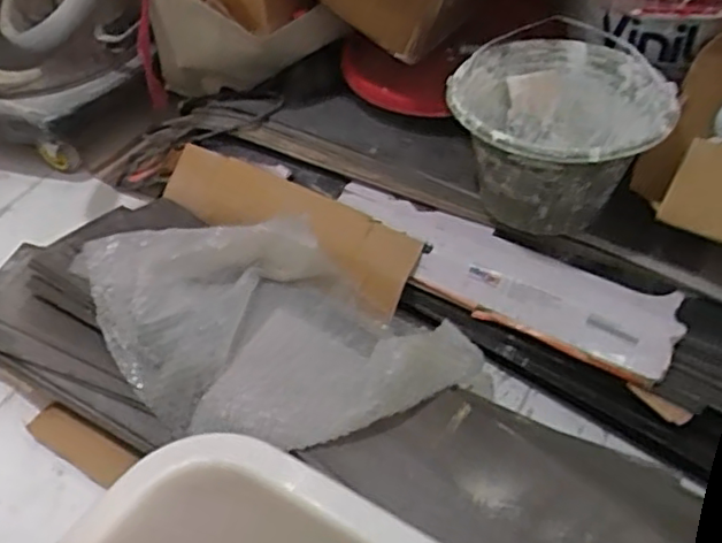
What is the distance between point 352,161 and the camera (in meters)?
1.03

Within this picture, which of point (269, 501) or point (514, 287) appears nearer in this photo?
point (269, 501)

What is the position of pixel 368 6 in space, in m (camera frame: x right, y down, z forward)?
(0.010, -0.342, 0.936)

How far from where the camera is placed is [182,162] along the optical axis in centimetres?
109.8

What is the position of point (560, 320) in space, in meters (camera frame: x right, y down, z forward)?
(0.236, 0.058, 0.859)

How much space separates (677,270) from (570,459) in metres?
0.27

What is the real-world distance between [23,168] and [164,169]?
349 mm

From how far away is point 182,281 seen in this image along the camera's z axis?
88.0cm

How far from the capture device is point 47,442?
92.4 cm

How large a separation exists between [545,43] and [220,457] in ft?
2.28

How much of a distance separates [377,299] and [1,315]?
19.72 inches

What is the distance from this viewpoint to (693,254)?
81.2 centimetres

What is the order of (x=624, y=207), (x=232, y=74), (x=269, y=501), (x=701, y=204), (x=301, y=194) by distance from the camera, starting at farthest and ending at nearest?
(x=232, y=74) → (x=301, y=194) → (x=624, y=207) → (x=701, y=204) → (x=269, y=501)

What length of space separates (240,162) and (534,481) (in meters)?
0.62

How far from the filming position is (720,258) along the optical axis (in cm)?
78.7

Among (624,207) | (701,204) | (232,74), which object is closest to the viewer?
(701,204)

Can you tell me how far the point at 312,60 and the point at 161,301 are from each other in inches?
17.49

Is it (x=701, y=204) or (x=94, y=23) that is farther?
(x=94, y=23)

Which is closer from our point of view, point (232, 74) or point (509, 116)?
point (509, 116)

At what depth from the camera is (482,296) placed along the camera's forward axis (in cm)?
90.0

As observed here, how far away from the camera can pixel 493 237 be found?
93.0 cm

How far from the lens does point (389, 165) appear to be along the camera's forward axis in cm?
101.3

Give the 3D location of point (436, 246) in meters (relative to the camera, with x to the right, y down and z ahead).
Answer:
(0.098, -0.032, 0.945)
